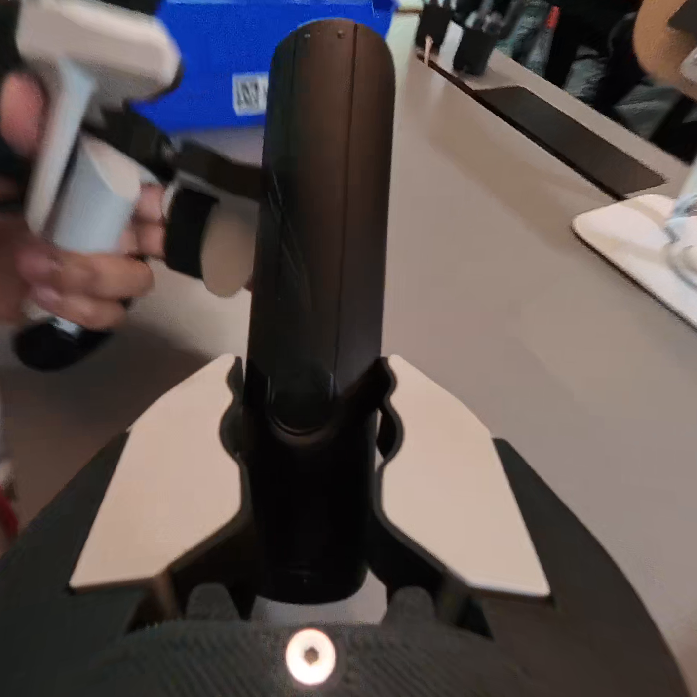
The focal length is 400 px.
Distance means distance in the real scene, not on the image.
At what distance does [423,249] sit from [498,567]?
0.316m

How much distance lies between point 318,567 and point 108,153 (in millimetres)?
172

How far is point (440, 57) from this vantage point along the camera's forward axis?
662 millimetres

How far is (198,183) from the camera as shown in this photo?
0.183 meters

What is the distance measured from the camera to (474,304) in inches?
12.75

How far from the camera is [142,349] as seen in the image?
23.7cm

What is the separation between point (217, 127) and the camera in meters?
0.412

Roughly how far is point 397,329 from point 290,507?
0.194m

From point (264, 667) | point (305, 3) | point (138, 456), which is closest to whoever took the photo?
point (264, 667)

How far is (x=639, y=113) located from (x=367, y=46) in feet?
9.097

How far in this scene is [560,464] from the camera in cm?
24.7

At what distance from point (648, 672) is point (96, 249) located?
0.695 feet

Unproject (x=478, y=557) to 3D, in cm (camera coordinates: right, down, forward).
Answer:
(2.2, 3.6, 6.7)

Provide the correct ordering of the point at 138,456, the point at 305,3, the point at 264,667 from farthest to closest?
the point at 305,3
the point at 138,456
the point at 264,667

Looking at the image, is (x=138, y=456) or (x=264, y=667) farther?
(x=138, y=456)

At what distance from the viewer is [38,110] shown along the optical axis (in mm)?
125

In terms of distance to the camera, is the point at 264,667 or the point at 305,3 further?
the point at 305,3

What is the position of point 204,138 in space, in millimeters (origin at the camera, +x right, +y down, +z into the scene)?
(-144, -202, 398)

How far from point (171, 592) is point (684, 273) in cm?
47.5

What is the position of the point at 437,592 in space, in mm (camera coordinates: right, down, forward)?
(15, 41, 64)

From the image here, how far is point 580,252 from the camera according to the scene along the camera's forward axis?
1.305ft

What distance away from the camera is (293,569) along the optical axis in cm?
11.3

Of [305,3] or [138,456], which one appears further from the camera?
[305,3]
